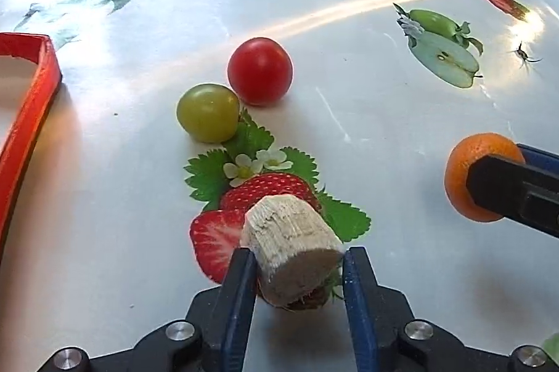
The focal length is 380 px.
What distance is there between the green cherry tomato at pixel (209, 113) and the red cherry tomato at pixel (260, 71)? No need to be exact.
3 cm
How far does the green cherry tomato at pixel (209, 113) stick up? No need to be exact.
2 cm
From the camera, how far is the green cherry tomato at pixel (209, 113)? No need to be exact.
16 cm
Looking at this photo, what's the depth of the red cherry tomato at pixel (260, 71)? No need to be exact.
17 cm
